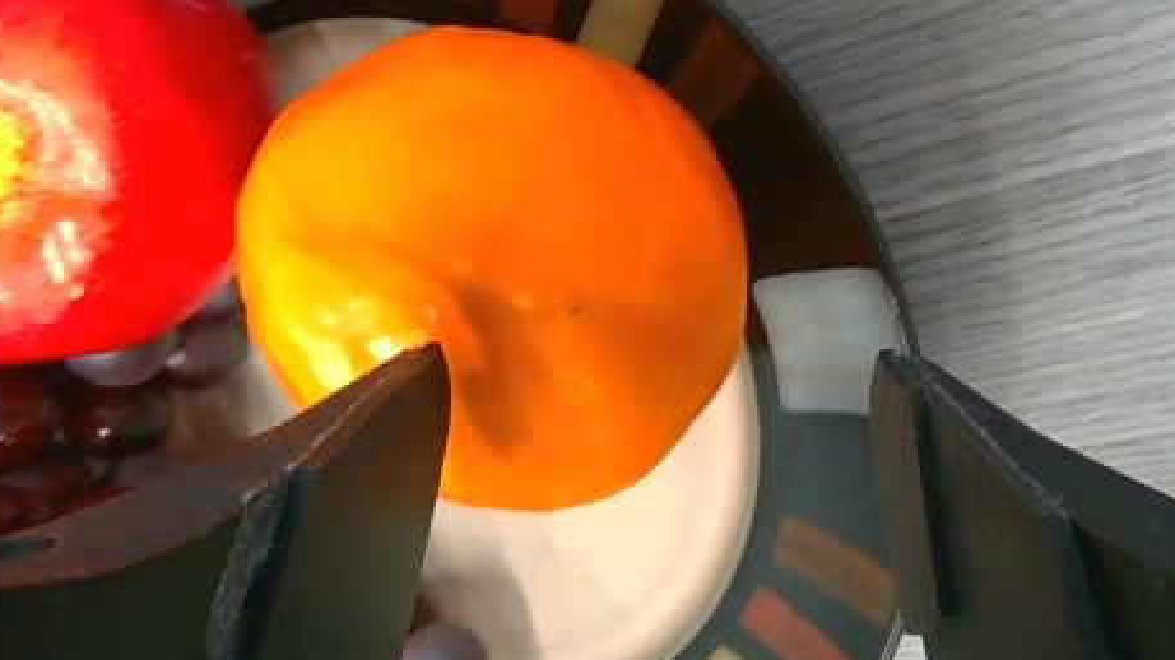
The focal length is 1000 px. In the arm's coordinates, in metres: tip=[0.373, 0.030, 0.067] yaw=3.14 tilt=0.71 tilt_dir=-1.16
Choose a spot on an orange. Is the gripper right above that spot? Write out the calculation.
Orange: pixel (498, 263)
Going straight down, the gripper lands at: (660, 381)
Gap right in the image ~ -0.015 m
Gap up in the image ~ 0.021 m
Image right, in the arm's axes = (cos(yaw), sin(yaw)) = (cos(3.14), sin(3.14)) = (-1.000, 0.002)
Image up, in the arm's axes = (-sin(yaw), cos(yaw)) = (-0.002, -1.000)
Move = gap right * image right + gap up * image up = -0.015 * (-1.000, 0.002) + 0.021 * (-0.002, -1.000) = (0.015, -0.021) m
Goal = tip + move = (0.373, 0.030) + (0.015, -0.021) = (0.388, 0.009) m
Length of the move = sqrt(0.015**2 + (-0.021)**2) = 0.026 m
Lined up (within 0.02 m)? 0.026 >= 0.02, so no
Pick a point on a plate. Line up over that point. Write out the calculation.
Plate: pixel (839, 595)
Going straight down, the gripper lands at: (660, 381)
Gap right in the image ~ 0.023 m
Gap up in the image ~ -0.050 m
Image right, in the arm's axes = (cos(yaw), sin(yaw)) = (cos(3.14), sin(3.14)) = (-1.000, 0.002)
Image up, in the arm's axes = (-sin(yaw), cos(yaw)) = (-0.002, -1.000)
Move = gap right * image right + gap up * image up = 0.023 * (-1.000, 0.002) + (-0.050) * (-0.002, -1.000) = (-0.023, 0.050) m
Goal = tip + move = (0.373, 0.030) + (-0.023, 0.050) = (0.350, 0.080) m
Length of the move = sqrt((-0.023)**2 + 0.050**2) = 0.055 m
Lined up to begin with (within 0.02 m)? 0.055 >= 0.02, so no
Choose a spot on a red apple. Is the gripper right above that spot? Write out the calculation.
Red apple: pixel (14, 123)
Going straight down, the gripper lands at: (660, 381)
Gap right in the image ~ -0.087 m
Gap up in the image ~ 0.038 m
Image right, in the arm's axes = (cos(yaw), sin(yaw)) = (cos(3.14), sin(3.14)) = (-1.000, 0.002)
Image up, in the arm's axes = (-sin(yaw), cos(yaw)) = (-0.002, -1.000)
Move = gap right * image right + gap up * image up = -0.087 * (-1.000, 0.002) + 0.038 * (-0.002, -1.000) = (0.087, -0.038) m
Goal = tip + move = (0.373, 0.030) + (0.087, -0.038) = (0.460, -0.008) m
Length of the move = sqrt(0.087**2 + (-0.038)**2) = 0.095 m
Lined up (within 0.02 m)? 0.095 >= 0.02, so no
